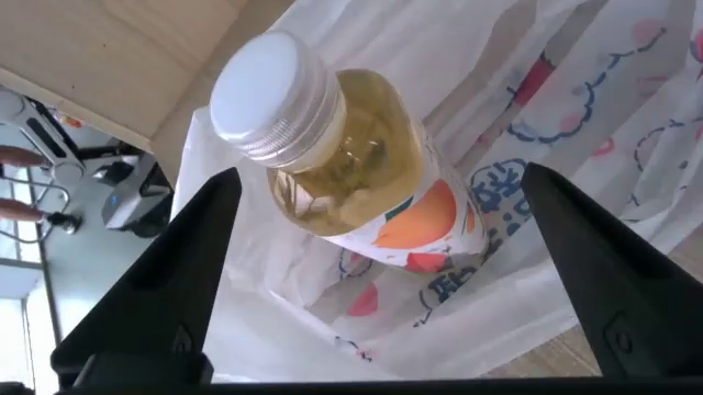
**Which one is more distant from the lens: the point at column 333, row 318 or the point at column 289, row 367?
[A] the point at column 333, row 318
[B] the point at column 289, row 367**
A

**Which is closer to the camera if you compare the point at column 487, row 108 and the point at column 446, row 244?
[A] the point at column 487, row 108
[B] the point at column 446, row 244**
B

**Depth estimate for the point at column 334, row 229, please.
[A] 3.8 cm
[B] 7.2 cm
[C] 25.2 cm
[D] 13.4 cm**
D

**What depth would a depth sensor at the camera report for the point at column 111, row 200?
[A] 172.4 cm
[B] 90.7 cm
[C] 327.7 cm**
A

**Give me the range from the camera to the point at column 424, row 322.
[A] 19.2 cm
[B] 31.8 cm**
A

